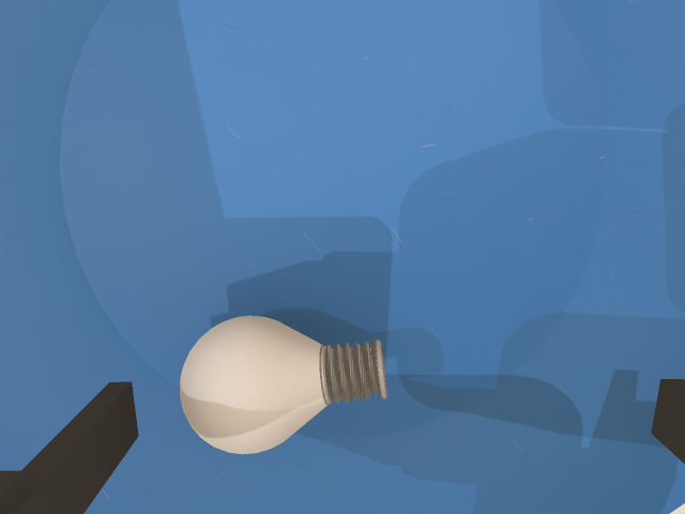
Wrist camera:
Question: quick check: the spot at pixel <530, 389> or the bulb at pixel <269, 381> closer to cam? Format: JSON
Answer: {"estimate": "bulb at pixel <269, 381>"}

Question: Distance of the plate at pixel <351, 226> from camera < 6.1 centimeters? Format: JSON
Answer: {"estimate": false}

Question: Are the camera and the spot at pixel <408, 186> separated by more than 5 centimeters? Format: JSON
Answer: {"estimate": true}

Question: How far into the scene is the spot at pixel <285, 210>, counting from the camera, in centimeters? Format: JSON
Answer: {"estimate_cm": 9.7}

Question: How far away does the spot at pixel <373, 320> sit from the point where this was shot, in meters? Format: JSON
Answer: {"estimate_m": 0.102}

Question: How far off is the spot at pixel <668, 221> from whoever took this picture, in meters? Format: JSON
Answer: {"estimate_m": 0.089}

